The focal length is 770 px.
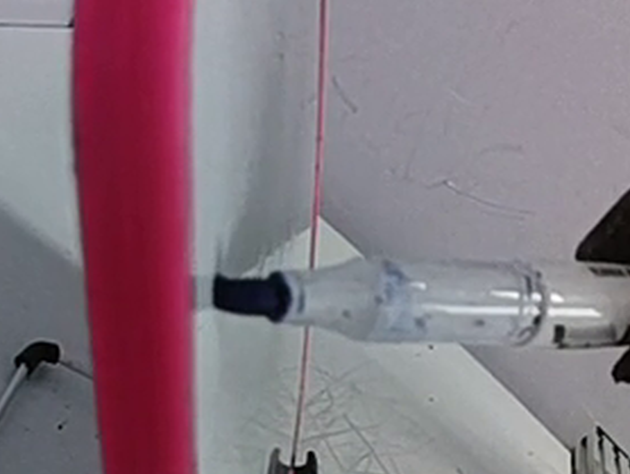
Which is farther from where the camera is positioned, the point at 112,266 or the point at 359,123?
the point at 359,123

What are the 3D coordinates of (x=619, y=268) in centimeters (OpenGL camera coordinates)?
(3.5, -0.3, -8.5)

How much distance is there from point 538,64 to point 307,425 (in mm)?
458

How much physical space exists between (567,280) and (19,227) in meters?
0.423

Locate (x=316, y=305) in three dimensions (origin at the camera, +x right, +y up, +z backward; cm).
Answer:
(0.0, -0.6, -6.8)

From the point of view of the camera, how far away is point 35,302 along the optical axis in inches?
15.83

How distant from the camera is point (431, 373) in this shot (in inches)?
26.76

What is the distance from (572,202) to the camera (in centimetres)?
76.1

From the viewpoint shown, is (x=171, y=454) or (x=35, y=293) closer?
(x=171, y=454)

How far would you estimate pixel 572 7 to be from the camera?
2.380 feet

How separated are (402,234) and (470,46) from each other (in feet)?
0.685

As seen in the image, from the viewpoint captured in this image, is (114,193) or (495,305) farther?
(495,305)

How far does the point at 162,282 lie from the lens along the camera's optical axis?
44 millimetres

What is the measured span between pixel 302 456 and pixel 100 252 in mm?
427

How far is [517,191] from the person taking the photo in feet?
2.542

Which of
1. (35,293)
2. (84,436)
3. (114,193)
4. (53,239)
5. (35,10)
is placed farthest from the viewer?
(35,10)

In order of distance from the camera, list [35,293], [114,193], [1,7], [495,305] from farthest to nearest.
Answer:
[1,7], [35,293], [495,305], [114,193]

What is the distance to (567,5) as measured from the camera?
2.386 ft

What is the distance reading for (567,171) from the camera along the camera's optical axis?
0.757m

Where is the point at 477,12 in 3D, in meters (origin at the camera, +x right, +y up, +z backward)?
(0.168, 0.227, -0.756)

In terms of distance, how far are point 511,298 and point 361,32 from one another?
2.473 feet

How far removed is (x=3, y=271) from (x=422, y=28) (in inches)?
20.59

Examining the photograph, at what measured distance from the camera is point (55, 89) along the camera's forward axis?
64.2cm
